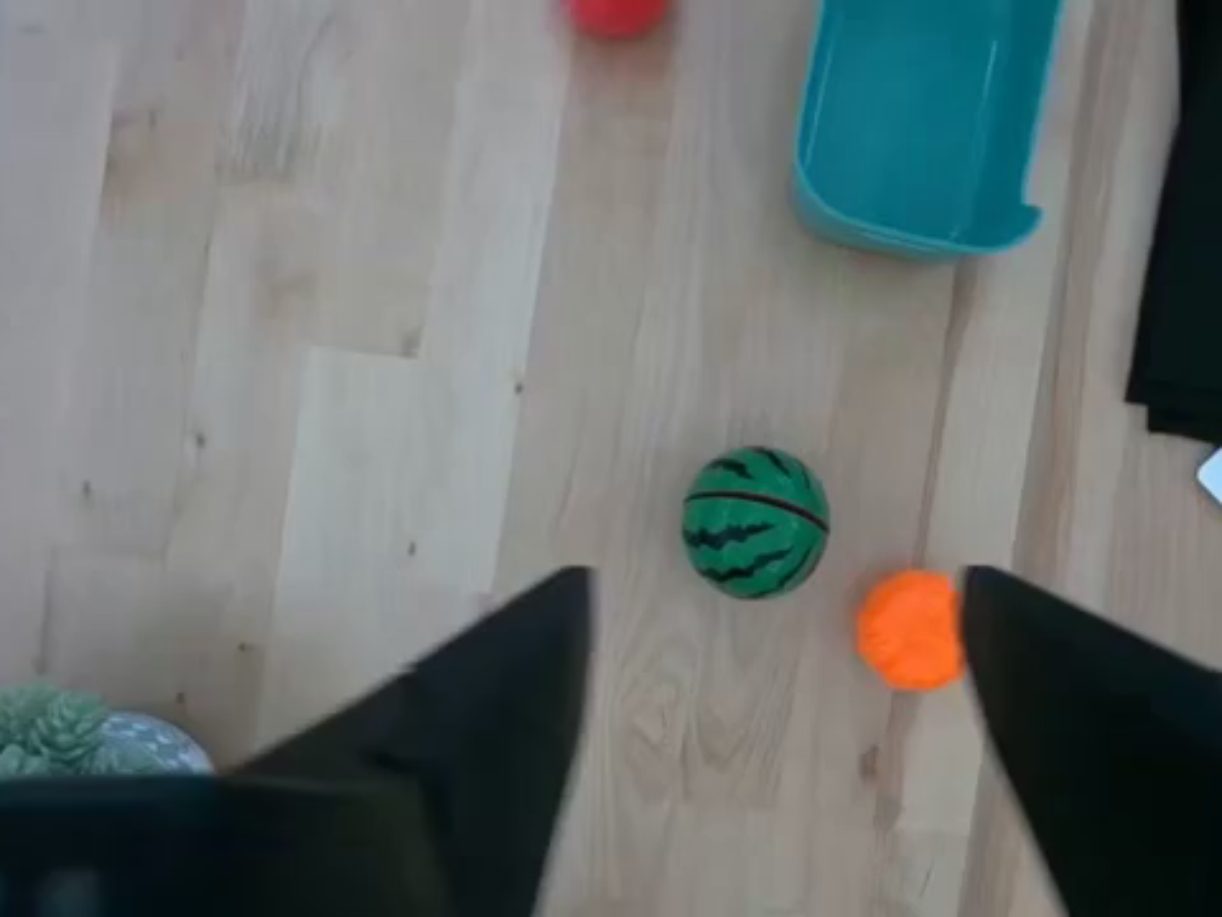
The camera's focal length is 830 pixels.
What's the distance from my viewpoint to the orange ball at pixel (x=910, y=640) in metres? 0.340 metres.
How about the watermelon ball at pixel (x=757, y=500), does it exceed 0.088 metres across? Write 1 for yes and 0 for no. 0
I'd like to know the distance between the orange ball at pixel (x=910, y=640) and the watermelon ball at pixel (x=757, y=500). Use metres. 0.090 metres.
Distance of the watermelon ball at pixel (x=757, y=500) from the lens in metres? 0.316 metres.
